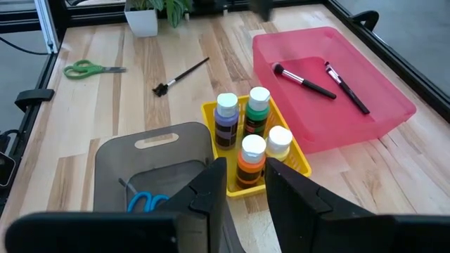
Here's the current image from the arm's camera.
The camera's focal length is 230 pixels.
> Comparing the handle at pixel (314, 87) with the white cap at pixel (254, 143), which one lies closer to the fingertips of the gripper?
the white cap
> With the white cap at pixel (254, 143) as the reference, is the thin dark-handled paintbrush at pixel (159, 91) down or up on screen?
up
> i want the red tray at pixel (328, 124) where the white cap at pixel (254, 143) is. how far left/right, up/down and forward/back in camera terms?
left 15.3 cm, down 2.3 cm, back 15.2 cm
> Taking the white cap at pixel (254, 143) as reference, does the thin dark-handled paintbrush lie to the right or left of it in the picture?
left
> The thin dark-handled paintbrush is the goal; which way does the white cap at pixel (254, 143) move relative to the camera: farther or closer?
farther
